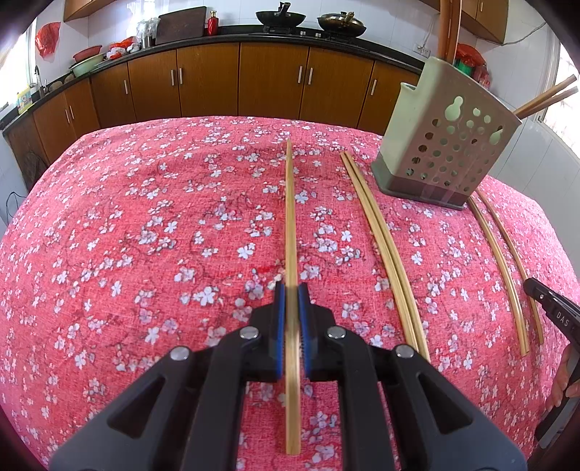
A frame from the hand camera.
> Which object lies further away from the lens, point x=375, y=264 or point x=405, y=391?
Point x=375, y=264
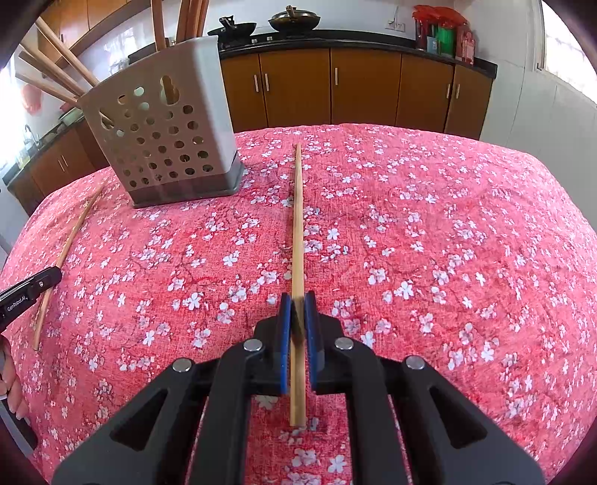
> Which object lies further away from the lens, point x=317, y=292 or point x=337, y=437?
Point x=317, y=292
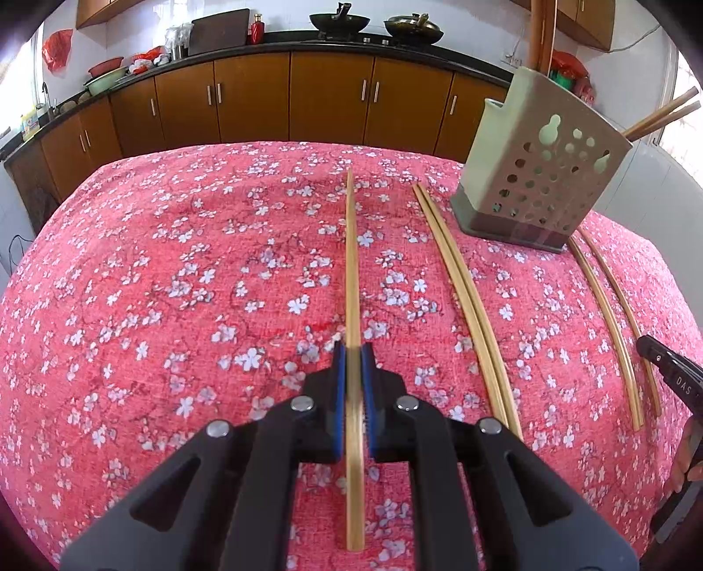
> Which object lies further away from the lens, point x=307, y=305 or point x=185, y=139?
Point x=185, y=139
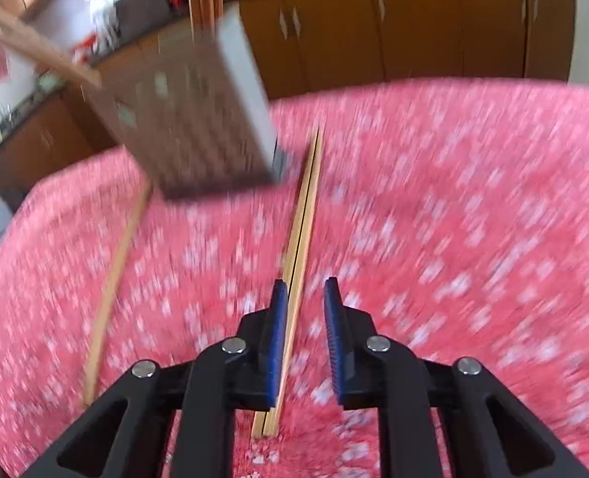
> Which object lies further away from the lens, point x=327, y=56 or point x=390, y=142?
Point x=327, y=56
